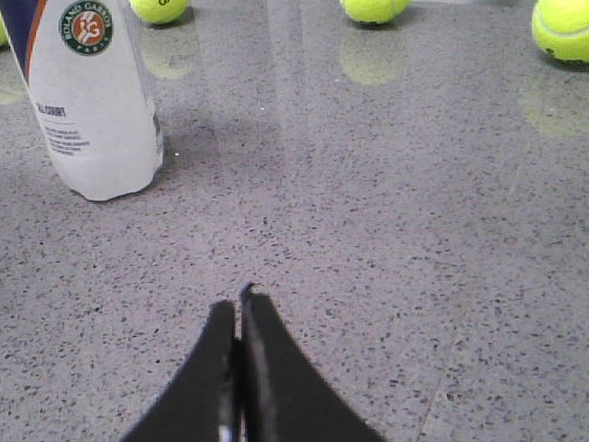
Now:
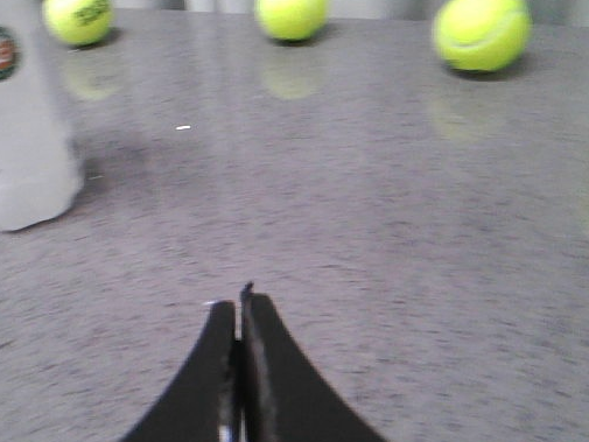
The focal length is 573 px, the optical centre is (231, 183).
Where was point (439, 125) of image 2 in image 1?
[535, 117]
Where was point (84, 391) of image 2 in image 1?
[172, 361]
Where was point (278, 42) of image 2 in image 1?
[358, 25]
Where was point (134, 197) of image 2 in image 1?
[216, 175]
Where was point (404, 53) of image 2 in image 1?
[495, 40]
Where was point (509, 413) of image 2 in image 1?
out of view
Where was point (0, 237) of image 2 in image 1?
[89, 206]
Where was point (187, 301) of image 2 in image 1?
[270, 282]
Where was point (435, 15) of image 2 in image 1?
[532, 1]
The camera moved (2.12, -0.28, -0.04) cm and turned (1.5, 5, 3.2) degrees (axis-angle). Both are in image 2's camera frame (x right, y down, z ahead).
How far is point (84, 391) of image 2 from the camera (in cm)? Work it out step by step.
Same point in image 1: (172, 361)
Lens distortion: small
With the camera's turn undone = (172, 361) rotated by (-1.5, -5, -3.2) degrees = (131, 384)
Disparity in x = 131 − 84 = 47 px
Pixels from centre = 131 − 231 = -100 px
Depth = (focal length × move right − pixels from centre × move ahead) / disparity = (573 × 2.12 − (-100) × (-0.04)) / 47 = (1214.76 − 4) / 47 = 1210.76 / 47 = 25.8 cm
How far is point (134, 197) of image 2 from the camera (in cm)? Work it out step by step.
Same point in image 1: (216, 175)
Lens distortion: small
With the camera's turn undone = (216, 175) rotated by (-1.5, -5, -3.2) degrees = (166, 192)
Disparity in x = 166 − 134 = 32 px
Pixels from centre = 166 − 231 = -65 px
Depth = (focal length × move right − pixels from centre × move ahead) / disparity = (573 × 2.12 − (-65) × (-0.04)) / 32 = (1214.76 − 2.6) / 32 = 1212.16 / 32 = 37.9 cm
